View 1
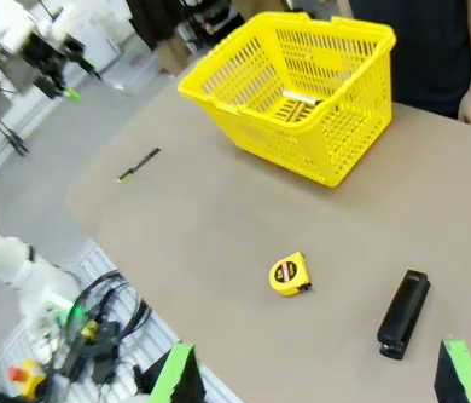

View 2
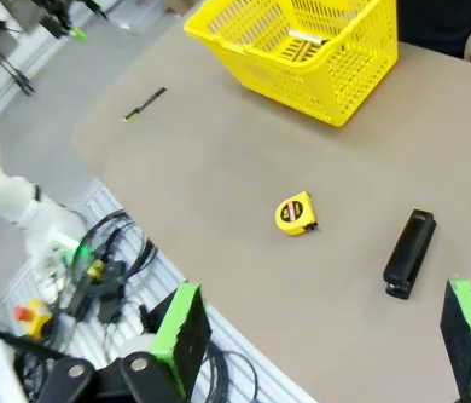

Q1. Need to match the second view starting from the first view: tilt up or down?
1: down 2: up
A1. 1

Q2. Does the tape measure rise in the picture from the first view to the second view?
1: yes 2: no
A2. 1

